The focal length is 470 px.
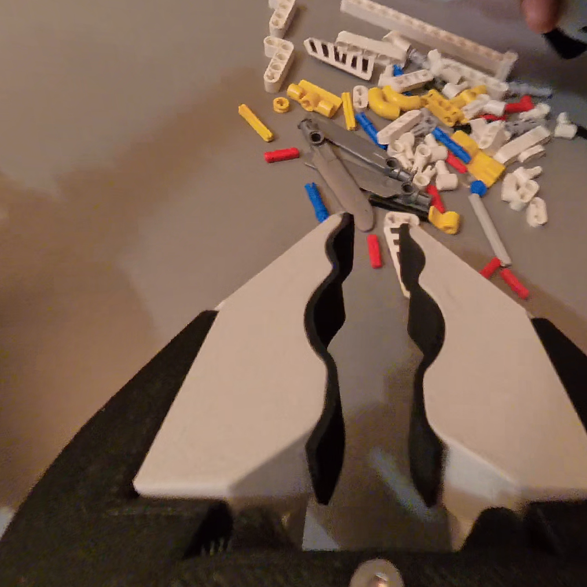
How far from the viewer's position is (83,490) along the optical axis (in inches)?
2.84

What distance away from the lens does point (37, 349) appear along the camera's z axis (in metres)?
0.186

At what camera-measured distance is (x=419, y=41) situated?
252 mm

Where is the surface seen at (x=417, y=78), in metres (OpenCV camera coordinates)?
(0.069, -0.115, 0.232)

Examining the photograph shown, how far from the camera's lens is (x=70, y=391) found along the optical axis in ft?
0.588

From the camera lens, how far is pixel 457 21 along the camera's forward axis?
26.2 cm

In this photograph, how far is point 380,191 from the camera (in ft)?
0.682

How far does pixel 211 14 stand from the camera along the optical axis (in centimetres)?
25.9

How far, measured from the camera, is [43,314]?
0.191 metres

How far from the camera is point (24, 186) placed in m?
0.214
